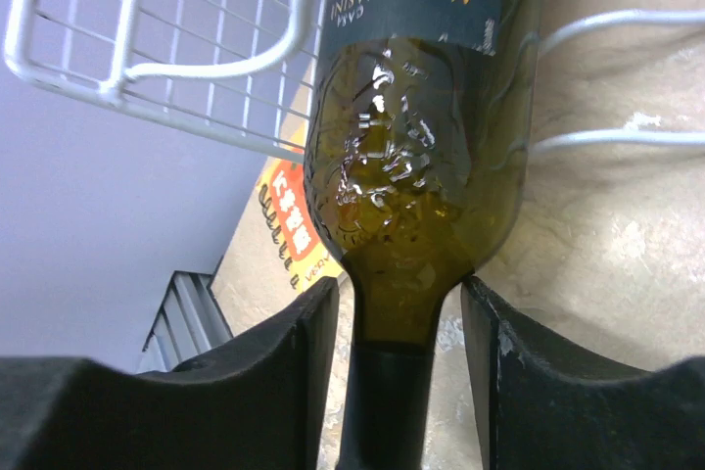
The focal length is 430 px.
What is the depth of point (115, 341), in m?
0.392
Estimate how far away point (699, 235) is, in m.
0.129
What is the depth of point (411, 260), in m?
0.117
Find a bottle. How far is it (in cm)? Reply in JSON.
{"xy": [415, 156], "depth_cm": 11.2}
